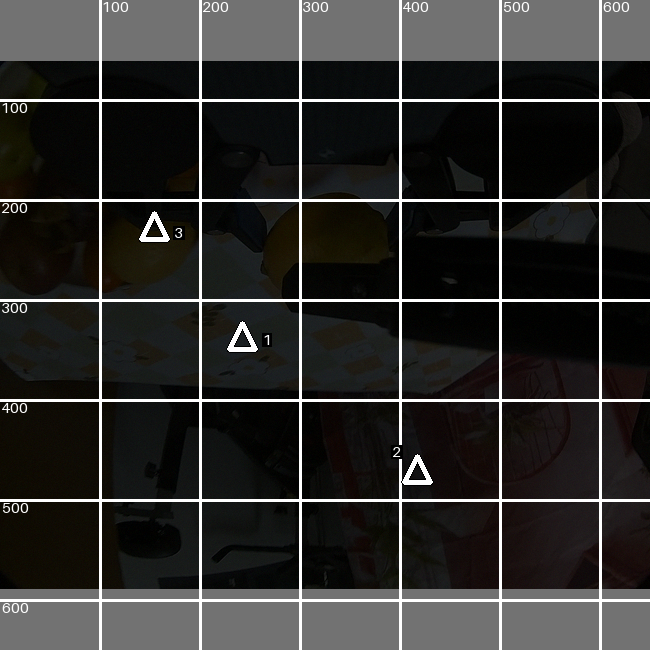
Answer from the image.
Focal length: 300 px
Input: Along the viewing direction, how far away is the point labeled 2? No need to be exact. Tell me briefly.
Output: The camera is 92 centimetres from the point labeled 2.
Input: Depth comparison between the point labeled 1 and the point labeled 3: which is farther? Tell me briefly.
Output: It would be the point labeled 1.
